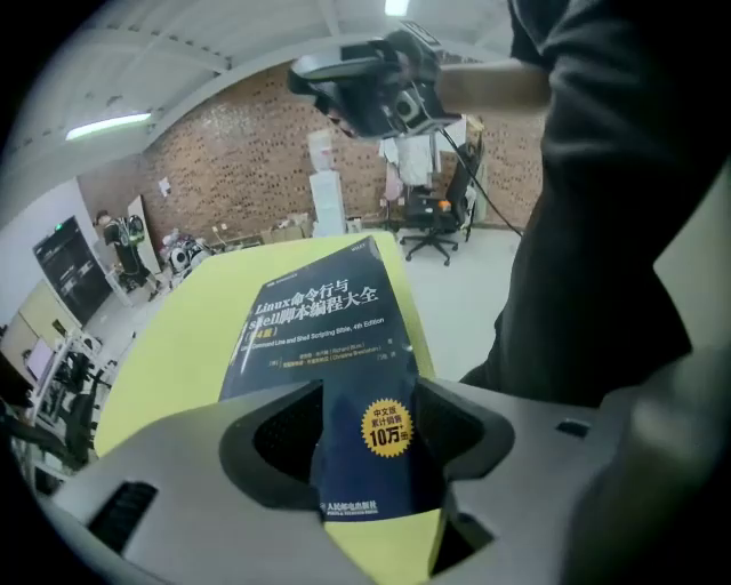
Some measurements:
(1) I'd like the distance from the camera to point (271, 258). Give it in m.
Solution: It's 0.401 meters away.
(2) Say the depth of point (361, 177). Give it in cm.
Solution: Looks like 212.4 centimeters.
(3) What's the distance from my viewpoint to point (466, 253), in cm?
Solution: Estimated at 190.7 centimeters.
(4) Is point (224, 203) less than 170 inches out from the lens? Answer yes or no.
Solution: Yes
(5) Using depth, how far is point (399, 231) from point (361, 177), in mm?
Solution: That's roughly 924 millimeters.
